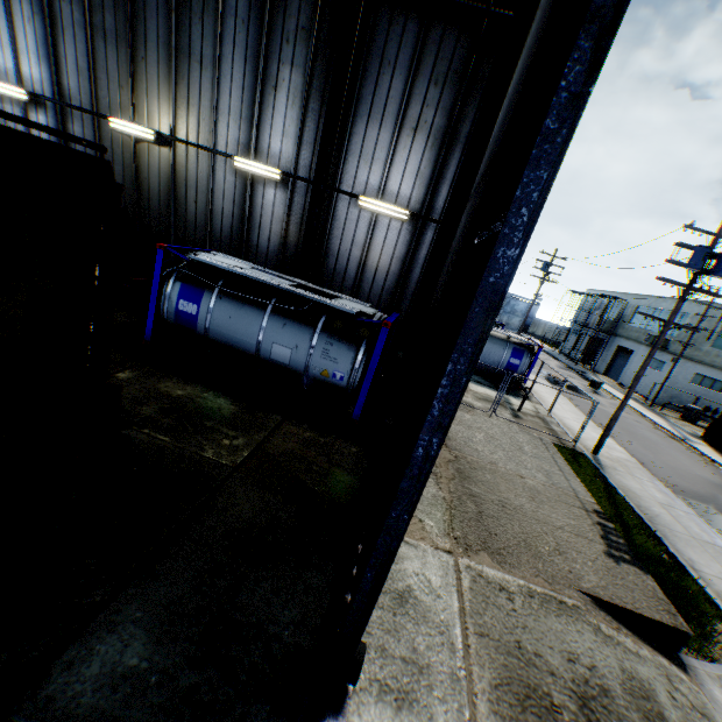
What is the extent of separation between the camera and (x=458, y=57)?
390 inches

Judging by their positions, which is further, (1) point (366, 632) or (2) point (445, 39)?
(2) point (445, 39)

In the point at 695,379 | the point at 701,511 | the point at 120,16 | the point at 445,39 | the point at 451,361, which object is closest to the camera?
the point at 451,361

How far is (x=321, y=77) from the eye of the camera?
1077 cm

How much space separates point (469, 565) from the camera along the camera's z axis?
656 centimetres

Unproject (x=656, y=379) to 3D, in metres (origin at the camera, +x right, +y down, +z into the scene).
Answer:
(28.28, 1.75, 35.85)

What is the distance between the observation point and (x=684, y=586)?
8.82m

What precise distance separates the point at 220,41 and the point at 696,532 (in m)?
20.9

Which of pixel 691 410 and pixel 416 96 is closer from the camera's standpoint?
pixel 416 96

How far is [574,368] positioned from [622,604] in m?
41.2

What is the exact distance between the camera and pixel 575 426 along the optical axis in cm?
1935

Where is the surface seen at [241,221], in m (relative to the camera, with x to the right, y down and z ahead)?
(-4.21, -4.89, 13.15)

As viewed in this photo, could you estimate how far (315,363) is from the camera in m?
10.3

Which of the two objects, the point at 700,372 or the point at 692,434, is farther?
the point at 700,372

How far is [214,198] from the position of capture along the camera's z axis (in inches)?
512

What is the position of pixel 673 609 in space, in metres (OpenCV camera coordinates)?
(6.01, 4.79, 7.14)

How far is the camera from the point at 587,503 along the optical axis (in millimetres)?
10273

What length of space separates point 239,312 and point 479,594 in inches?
341

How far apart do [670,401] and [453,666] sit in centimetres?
4068

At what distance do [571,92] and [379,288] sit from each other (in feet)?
34.9

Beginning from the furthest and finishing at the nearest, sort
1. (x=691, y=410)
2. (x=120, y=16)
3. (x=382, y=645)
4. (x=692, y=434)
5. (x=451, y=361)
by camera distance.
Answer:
(x=691, y=410)
(x=692, y=434)
(x=120, y=16)
(x=382, y=645)
(x=451, y=361)

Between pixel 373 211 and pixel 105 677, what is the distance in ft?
37.5

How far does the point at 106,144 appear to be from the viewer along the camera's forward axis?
13.1m
